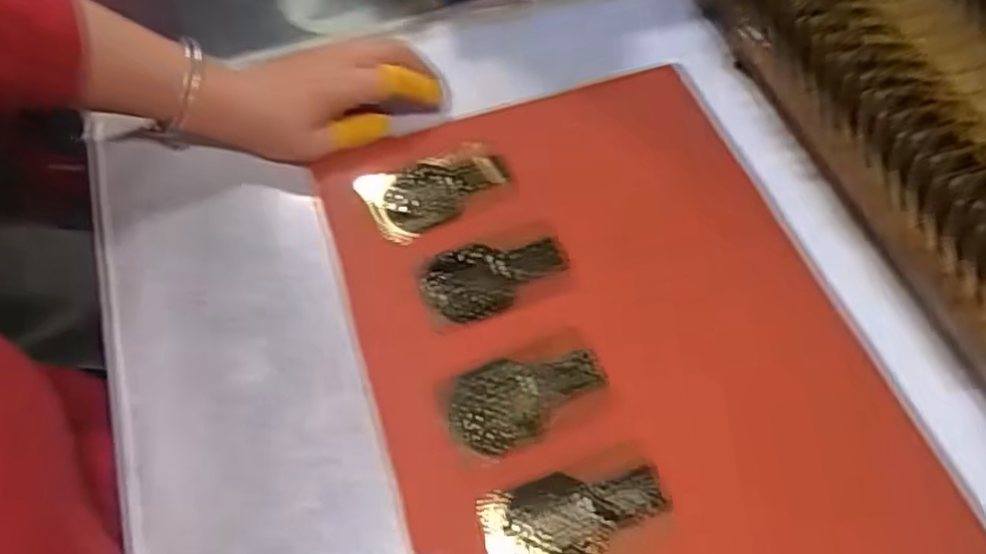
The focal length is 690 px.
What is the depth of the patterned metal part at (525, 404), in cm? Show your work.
Opposite edges: (450, 431), (596, 357)
Physical size ≈ 8.6 cm
Apparent size = √((596 − 450)² + (431 − 357)²) = 164 px
Depth = focal length × physical size / apparent size = 690 × 8.6 / 164 = 36.2 cm
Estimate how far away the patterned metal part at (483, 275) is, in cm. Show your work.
Opposite edges: (422, 297), (566, 256)
Physical size ≈ 8.7 cm
Apparent size = √((566 − 422)² + (297 − 256)²) = 150 px
Depth = focal length × physical size / apparent size = 690 × 8.7 / 150 = 40.0 cm
